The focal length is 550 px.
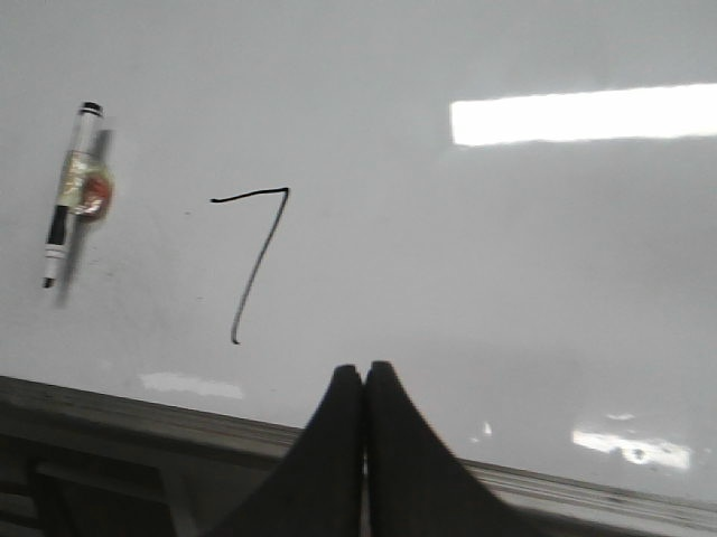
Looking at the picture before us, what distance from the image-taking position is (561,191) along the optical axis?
0.314 meters

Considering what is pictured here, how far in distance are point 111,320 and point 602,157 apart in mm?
335

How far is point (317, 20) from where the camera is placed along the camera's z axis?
1.326 feet

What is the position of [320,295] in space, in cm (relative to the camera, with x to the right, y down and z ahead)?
(-2.6, 2.4, 34.0)

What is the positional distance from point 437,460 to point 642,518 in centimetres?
23.2

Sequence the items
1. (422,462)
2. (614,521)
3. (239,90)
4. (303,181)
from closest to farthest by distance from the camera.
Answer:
(422,462) → (614,521) → (303,181) → (239,90)

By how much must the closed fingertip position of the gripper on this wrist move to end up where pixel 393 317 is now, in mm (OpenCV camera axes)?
(18, 4, 205)

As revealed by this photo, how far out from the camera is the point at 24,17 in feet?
1.681

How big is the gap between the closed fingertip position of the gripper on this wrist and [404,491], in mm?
48

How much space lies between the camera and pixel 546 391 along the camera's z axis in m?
0.285

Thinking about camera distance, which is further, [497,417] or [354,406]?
[497,417]

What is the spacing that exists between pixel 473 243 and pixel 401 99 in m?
0.112

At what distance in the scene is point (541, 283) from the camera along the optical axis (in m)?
0.302

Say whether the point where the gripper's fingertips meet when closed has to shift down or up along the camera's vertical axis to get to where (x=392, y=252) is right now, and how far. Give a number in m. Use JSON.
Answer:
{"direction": "up", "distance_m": 0.035}

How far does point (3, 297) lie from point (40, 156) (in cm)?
11.9

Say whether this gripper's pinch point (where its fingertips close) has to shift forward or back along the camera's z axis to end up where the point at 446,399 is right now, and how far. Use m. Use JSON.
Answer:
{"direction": "forward", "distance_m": 0.183}

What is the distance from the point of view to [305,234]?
1.167 feet

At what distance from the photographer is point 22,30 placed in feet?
1.667

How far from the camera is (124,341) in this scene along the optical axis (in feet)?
1.238

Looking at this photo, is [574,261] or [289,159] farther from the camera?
[289,159]

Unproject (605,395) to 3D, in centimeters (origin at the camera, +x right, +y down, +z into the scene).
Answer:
(12.1, 6.9, 27.6)

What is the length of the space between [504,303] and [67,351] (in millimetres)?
302

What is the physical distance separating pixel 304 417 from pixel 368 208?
0.133 meters

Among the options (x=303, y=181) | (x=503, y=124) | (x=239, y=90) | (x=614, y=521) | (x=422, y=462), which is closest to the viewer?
(x=422, y=462)

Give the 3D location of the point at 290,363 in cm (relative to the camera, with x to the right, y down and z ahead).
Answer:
(-4.4, 6.5, 33.5)

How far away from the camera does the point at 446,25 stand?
0.369 meters

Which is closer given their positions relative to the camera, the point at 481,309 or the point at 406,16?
the point at 481,309
